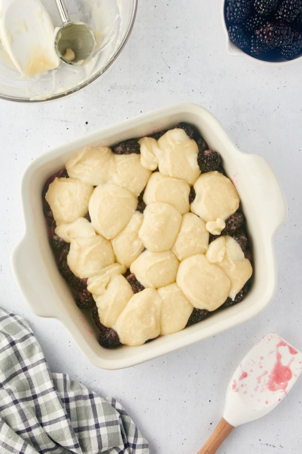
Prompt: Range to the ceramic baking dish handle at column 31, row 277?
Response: 75.9 cm

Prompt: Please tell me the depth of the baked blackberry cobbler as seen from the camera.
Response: 78.0 cm

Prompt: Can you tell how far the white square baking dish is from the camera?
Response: 78.0 cm

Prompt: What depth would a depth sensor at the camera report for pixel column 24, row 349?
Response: 86.0 cm

